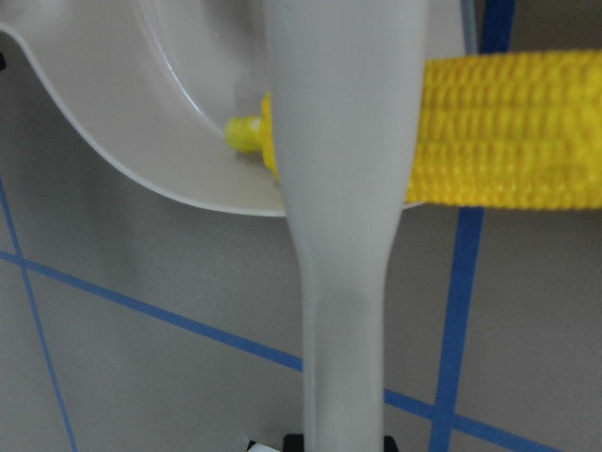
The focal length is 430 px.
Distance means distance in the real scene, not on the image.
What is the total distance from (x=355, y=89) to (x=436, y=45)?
87 millimetres

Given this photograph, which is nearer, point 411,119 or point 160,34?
point 411,119

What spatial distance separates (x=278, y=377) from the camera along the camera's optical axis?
0.923ft

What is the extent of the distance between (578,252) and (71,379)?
0.462 m

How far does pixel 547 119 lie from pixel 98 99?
18.1 centimetres

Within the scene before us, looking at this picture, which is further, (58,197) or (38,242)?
(38,242)

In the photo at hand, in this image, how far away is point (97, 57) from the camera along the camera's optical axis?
0.206 m

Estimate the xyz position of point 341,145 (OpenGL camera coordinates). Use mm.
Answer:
(9, 19, -104)

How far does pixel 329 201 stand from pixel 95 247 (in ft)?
0.944

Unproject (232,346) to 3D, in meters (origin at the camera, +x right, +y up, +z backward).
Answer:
(-0.047, -0.082, -0.295)

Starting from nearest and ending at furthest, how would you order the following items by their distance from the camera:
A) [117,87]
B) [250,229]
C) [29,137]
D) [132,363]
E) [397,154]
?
[397,154] → [117,87] → [250,229] → [29,137] → [132,363]

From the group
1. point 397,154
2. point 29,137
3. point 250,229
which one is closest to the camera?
point 397,154

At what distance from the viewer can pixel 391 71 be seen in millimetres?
102

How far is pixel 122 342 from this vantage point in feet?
1.201

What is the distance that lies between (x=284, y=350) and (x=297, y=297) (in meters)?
0.043

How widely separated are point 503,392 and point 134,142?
0.208 metres

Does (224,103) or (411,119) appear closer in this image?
(411,119)

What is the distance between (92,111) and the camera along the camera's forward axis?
19.3cm

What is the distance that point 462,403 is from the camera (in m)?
0.219

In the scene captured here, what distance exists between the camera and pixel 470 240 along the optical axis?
0.622ft

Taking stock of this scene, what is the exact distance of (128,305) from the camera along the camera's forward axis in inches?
13.53

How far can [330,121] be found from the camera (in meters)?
0.103

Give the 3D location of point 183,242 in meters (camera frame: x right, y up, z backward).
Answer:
(-0.078, -0.012, -0.286)
